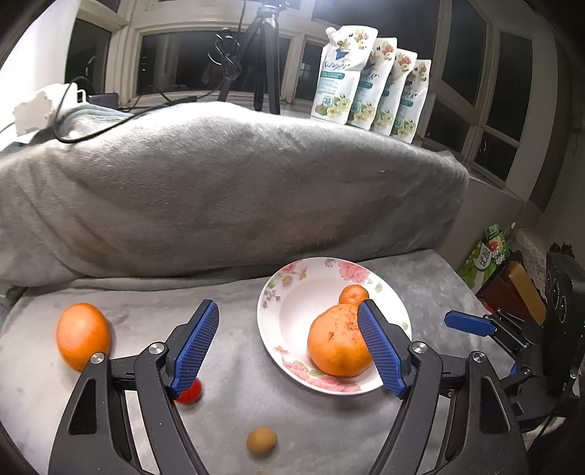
point (209, 213) depth from viewpoint ... 0.205 metres
point (143, 245) depth from viewpoint ... 0.202 metres
point (136, 200) depth from viewpoint ... 0.171 metres
point (256, 258) depth from viewpoint ... 0.267 metres
point (260, 88) depth from viewpoint ... 0.296 metres
point (315, 240) depth from viewpoint ... 0.285 metres
measured depth of point (343, 87) ... 0.333 metres
point (143, 245) ↔ point (209, 213) distance ... 0.084 metres
